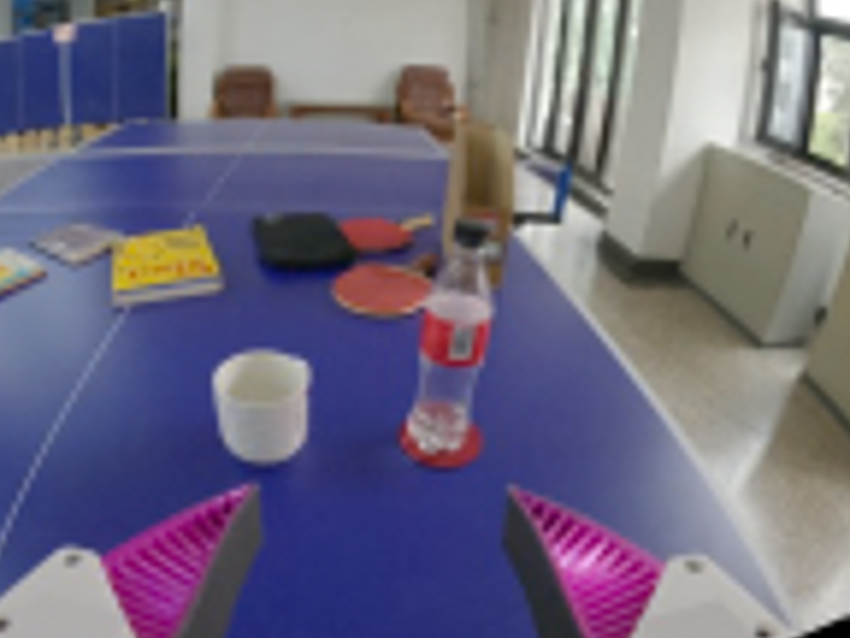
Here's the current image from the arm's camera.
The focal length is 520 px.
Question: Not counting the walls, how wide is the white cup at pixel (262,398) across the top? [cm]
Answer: 7.9

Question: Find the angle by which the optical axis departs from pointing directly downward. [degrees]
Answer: 60

